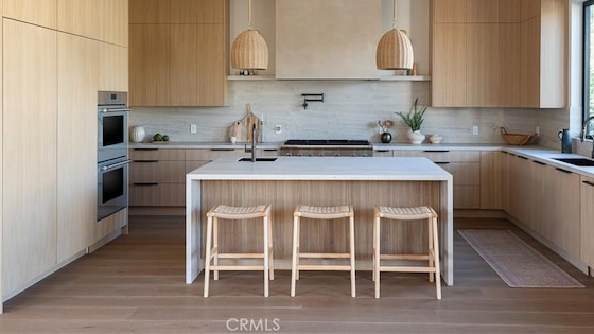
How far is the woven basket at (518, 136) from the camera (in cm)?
558.2
